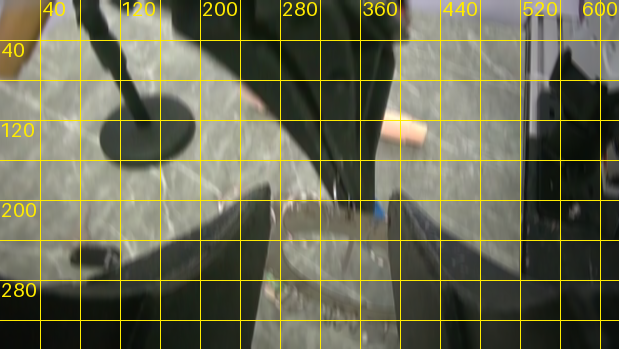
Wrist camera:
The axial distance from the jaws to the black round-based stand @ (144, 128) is 265 mm.
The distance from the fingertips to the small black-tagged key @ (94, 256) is 388 mm.
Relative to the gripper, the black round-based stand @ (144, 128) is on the left.
